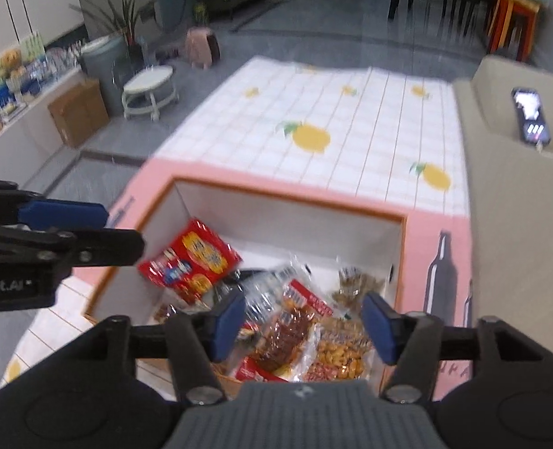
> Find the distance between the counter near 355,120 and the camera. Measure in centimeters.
67.3 cm
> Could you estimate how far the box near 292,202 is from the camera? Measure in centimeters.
38.8 cm
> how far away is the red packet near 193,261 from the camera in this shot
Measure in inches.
16.4 in
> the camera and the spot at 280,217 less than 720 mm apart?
yes
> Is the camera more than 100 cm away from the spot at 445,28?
yes
